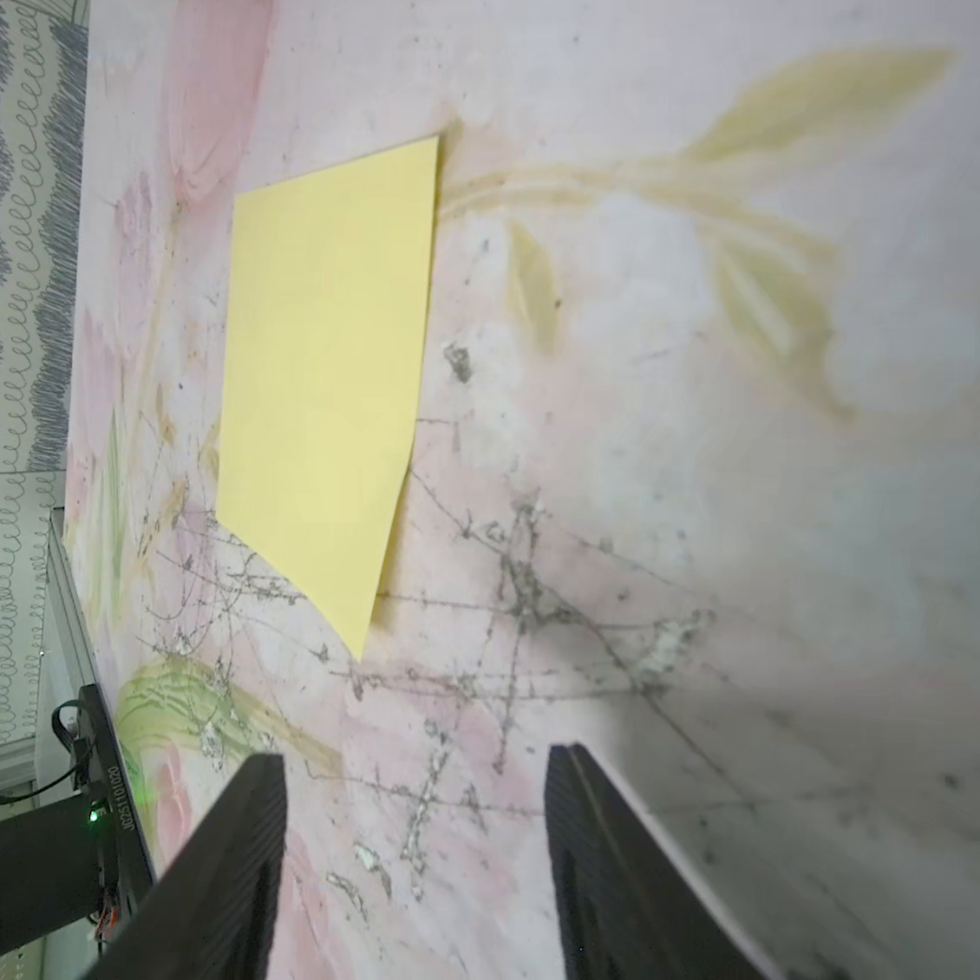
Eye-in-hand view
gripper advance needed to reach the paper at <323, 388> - 10.1 centimeters
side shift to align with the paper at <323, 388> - Left by 2.7 centimeters
